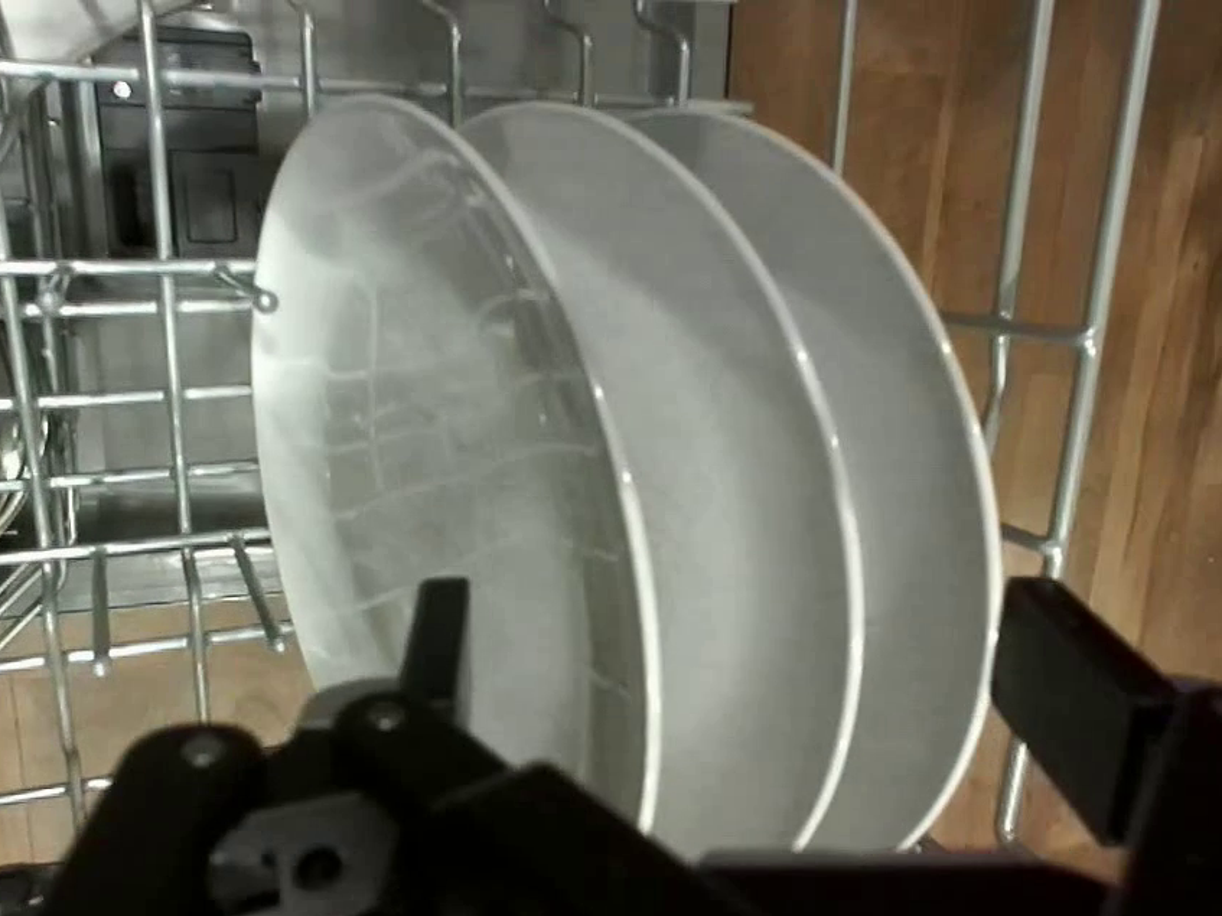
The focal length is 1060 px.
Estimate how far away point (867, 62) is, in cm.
102.7
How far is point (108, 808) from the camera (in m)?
0.101
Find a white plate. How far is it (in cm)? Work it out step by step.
Pixel: (856, 293)
Edges: (769, 131), (939, 811)
Size in the image = √((939 − 769)² + (811 − 131)²) = 701 px
Physical size ≈ 14.3 cm
Depth = focal length × physical size ÷ size in the image = 1060 × 14.3 ÷ 701 = 21.6 cm
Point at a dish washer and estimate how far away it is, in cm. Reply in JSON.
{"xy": [111, 211], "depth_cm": 66.4}
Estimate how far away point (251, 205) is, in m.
0.671
